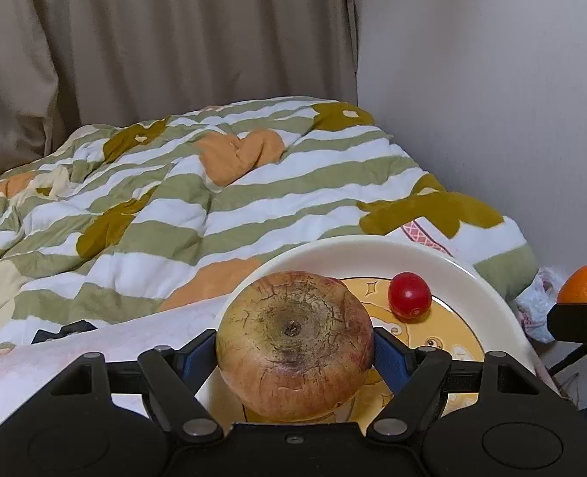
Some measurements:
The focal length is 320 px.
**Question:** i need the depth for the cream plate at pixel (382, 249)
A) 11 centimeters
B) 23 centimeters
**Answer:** B

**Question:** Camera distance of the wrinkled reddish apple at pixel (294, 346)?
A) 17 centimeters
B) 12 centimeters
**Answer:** B

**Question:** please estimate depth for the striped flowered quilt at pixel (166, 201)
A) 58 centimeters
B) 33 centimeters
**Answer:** A

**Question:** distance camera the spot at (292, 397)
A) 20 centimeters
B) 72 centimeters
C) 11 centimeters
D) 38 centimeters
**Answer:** C

